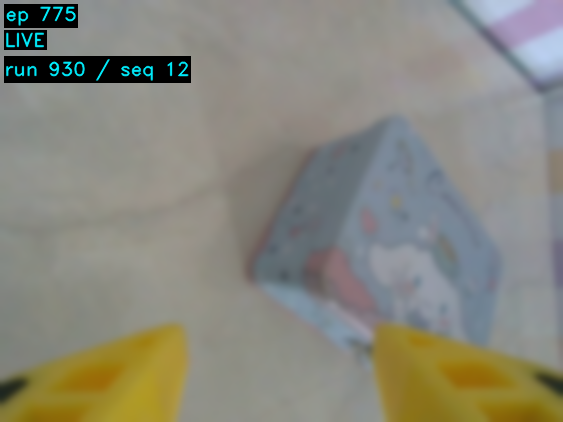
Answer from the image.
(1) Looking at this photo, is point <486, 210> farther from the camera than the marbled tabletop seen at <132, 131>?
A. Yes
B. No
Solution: A
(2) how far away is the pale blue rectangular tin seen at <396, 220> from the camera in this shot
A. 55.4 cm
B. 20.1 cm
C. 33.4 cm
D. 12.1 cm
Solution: B
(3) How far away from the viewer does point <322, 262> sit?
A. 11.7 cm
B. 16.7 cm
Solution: B
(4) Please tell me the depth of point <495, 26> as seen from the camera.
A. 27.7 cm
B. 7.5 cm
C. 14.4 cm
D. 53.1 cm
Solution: D
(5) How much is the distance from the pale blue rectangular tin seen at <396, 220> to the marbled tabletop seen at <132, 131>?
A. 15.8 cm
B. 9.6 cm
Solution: A
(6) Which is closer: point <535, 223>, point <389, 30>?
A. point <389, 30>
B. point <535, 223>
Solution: A
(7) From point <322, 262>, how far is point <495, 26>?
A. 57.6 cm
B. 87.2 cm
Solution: A
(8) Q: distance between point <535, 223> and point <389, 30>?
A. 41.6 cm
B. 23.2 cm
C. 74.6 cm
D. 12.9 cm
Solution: A
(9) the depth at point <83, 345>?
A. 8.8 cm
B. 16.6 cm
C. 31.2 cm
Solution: B
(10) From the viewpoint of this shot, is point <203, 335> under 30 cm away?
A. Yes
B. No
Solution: A
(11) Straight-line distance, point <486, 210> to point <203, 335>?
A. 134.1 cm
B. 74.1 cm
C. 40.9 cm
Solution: C
